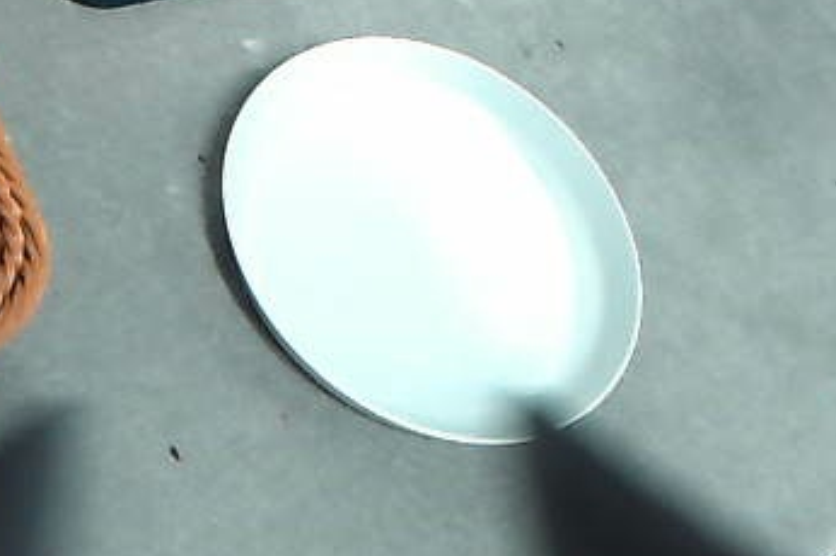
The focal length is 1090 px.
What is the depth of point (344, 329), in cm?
42.5
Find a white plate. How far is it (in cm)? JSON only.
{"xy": [433, 245], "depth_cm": 46.2}
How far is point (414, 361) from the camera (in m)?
0.428
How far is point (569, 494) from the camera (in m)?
0.096
